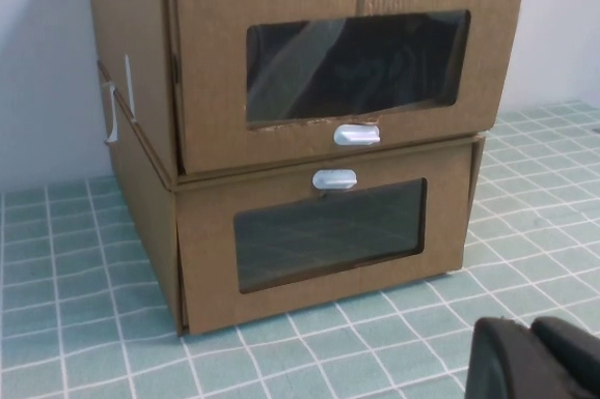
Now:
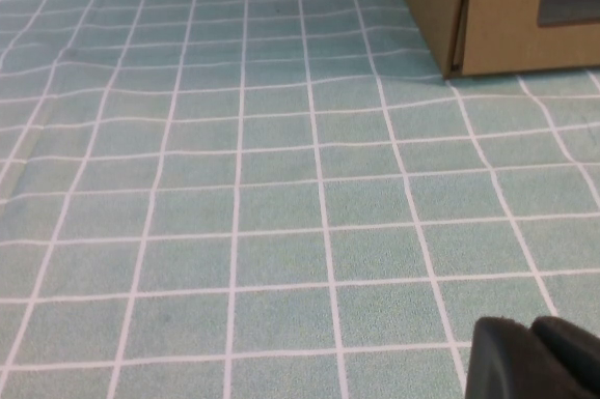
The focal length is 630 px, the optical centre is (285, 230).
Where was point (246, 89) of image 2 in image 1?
[3, 371]
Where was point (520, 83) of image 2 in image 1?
[238, 333]
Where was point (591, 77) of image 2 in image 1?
[289, 319]
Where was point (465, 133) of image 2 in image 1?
[195, 393]
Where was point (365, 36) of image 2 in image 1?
[113, 296]
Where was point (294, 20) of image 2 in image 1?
[47, 282]
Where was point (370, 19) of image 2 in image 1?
[116, 276]
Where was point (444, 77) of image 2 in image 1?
[179, 334]
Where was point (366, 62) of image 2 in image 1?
[114, 325]
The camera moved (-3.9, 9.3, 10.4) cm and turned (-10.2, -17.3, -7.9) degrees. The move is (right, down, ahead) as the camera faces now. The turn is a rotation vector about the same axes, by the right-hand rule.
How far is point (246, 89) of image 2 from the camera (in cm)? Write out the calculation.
Same point in image 1: (3, 371)
Lens distortion: small
Corrected for the turn = (3, 371) rotated by (10.2, 17.3, 7.9) degrees = (205, 226)
Disparity in y = 226 - 89 = 137 px
Pixels from centre = 226 - 230 = -4 px
Depth = (focal length * move down - pixels from centre * move ahead) / disparity = (630 * 9.3 - (-4) * 10.4) / 137 = (5859 - (-41.6)) / 137 = 5900.6 / 137 = 43.1 cm
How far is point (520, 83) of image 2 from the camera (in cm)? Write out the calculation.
Same point in image 1: (238, 333)
Lens distortion: small
Corrected for the turn = (238, 333) rotated by (10.2, 17.3, 7.9) degrees = (424, 226)
Disparity in y = 226 - 83 = 143 px
Pixels from centre = 226 - 230 = -4 px
Depth = (focal length * move down - pixels from centre * move ahead) / disparity = (630 * 9.3 - (-4) * 10.4) / 143 = (5859 - (-41.6)) / 143 = 5900.6 / 143 = 41.3 cm
